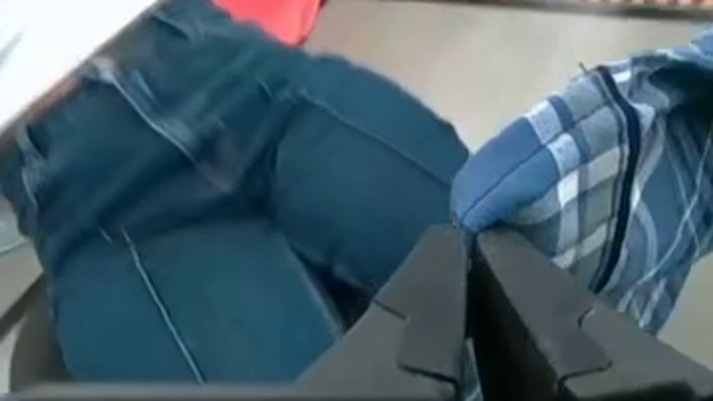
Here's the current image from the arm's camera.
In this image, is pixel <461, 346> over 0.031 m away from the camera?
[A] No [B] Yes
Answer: [B]
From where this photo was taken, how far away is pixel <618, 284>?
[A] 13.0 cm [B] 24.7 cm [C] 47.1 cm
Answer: [A]
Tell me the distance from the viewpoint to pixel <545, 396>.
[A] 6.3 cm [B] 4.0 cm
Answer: [A]
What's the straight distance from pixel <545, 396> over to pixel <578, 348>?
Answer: 0.6 cm.
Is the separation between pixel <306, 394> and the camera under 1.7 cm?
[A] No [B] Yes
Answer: [A]
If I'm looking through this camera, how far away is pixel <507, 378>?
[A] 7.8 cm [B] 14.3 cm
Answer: [A]
